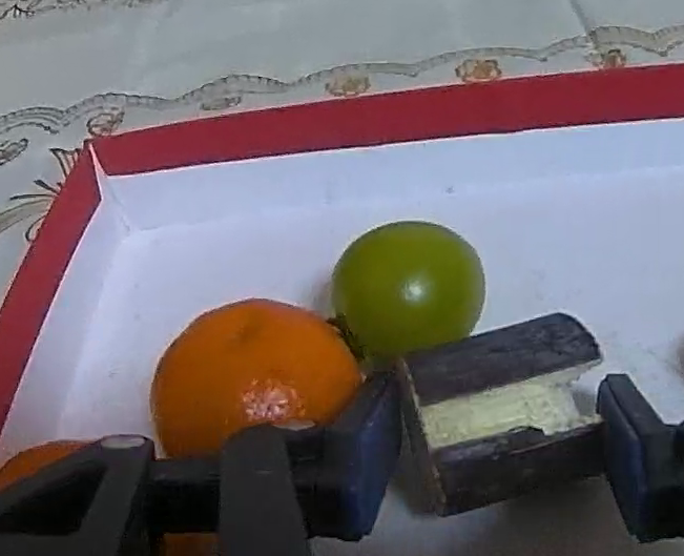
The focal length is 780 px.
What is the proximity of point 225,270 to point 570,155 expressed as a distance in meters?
0.109

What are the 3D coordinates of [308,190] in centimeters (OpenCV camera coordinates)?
(-1.0, -2.6, 23.9)

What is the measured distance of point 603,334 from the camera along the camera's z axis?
0.609ft

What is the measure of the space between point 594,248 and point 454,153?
0.052m

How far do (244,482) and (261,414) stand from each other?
53mm

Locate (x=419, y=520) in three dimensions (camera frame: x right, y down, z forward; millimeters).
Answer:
(15, 50, 158)

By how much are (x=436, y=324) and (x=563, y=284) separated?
0.153 feet

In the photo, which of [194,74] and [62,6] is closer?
[194,74]

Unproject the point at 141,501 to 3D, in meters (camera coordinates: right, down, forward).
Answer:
(-0.025, 0.027, 0.091)

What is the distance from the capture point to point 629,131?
22.4cm

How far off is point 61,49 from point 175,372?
0.983ft

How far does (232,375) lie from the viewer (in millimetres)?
147

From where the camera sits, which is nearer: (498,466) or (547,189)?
(498,466)

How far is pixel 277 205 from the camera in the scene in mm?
242

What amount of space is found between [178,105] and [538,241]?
17.4cm

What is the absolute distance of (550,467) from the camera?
0.439ft

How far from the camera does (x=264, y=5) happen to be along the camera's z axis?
389 mm

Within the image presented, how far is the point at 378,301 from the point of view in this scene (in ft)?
0.561

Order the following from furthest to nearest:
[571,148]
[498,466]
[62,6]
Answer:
1. [62,6]
2. [571,148]
3. [498,466]

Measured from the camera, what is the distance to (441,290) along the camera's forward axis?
0.565ft

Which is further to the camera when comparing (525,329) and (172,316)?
(172,316)

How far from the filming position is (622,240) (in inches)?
8.24

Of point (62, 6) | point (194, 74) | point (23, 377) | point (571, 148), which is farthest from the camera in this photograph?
point (62, 6)
